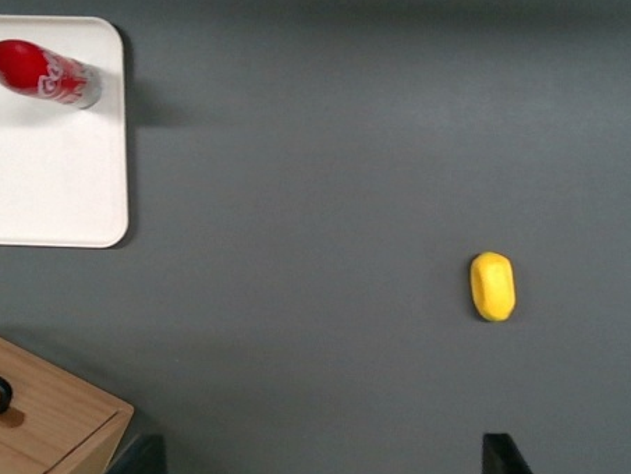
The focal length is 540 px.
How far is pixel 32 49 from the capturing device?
21.03 inches

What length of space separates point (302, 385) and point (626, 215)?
17.57 inches

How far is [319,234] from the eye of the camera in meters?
0.65

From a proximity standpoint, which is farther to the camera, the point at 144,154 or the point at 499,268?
the point at 144,154

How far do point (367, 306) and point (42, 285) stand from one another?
0.40 meters

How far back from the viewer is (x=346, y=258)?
0.65 m

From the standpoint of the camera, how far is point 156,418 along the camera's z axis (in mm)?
691

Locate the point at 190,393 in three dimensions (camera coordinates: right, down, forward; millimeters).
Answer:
(-158, 199, 684)

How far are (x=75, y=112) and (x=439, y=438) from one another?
0.60 meters

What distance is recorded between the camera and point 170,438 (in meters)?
0.69

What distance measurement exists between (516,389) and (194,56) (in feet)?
1.84

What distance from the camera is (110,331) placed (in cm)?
68.4

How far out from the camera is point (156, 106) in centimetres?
65.1

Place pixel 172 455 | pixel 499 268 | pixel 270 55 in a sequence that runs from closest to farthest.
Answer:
pixel 499 268 < pixel 270 55 < pixel 172 455

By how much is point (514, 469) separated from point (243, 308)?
573mm

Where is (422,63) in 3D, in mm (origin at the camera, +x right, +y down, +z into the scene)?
(124, -200, 622)

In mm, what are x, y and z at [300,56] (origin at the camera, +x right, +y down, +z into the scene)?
(-17, -208, 632)

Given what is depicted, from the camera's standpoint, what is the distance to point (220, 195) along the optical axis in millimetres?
656

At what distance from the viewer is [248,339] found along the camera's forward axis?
67.1 centimetres

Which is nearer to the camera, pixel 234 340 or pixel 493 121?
pixel 493 121

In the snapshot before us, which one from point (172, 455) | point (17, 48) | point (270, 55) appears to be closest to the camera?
point (17, 48)

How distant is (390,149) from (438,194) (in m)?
0.08

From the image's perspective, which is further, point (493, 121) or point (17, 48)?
point (493, 121)
